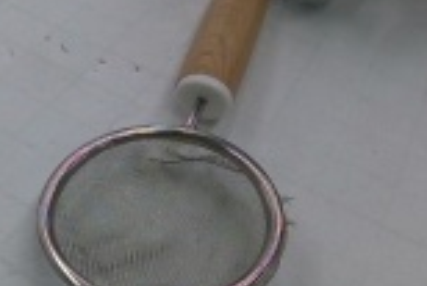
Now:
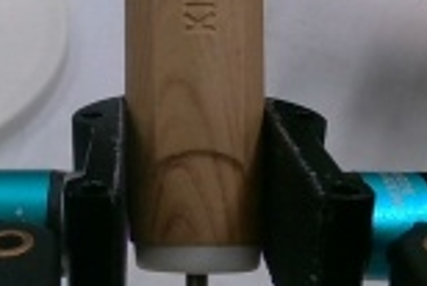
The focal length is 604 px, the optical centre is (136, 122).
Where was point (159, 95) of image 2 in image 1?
moved
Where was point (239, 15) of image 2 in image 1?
moved
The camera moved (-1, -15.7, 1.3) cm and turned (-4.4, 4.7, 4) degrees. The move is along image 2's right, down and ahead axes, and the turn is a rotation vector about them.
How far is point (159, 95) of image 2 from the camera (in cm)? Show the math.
Match in image 1: it moved, so can't triangulate
Depth ≈ 9.4 cm
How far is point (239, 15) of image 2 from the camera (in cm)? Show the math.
Match in image 1: it moved, so can't triangulate
Depth ≈ 9.5 cm
